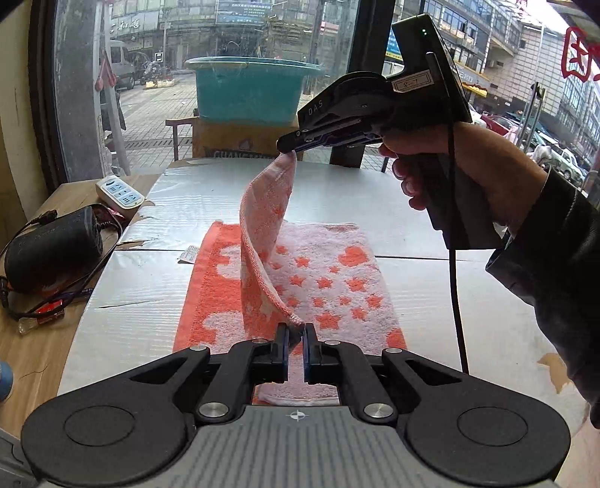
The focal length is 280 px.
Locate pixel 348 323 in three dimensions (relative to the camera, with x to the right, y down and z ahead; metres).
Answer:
(0.053, 0.064, 0.280)

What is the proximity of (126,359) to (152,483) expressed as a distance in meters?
0.23

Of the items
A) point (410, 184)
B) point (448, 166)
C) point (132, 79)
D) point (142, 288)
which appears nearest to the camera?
point (448, 166)

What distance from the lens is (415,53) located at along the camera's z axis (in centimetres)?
14.0

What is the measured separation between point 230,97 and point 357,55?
0.32 m

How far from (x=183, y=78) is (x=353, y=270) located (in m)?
0.57

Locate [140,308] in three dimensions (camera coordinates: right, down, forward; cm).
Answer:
(-16.6, 5.1, 26.5)

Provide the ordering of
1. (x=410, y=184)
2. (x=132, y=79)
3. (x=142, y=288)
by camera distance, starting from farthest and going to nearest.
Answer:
(x=132, y=79) > (x=142, y=288) > (x=410, y=184)

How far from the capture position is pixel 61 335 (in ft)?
0.81

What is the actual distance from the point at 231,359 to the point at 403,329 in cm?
24.8

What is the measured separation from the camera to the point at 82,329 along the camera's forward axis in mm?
228

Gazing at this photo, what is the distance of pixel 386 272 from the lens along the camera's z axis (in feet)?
1.18

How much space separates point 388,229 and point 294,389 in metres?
0.31

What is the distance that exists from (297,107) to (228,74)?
8.06 inches

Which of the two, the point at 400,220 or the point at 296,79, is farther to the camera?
the point at 296,79

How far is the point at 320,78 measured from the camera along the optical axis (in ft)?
1.86

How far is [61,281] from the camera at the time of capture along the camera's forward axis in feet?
0.98

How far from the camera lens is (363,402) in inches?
2.46

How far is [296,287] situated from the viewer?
30.9cm

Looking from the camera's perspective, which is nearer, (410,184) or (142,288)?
(410,184)

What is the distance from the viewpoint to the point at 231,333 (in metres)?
0.26

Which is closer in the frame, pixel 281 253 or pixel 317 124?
pixel 317 124

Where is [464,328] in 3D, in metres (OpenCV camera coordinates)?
(0.212, 0.084, 0.301)
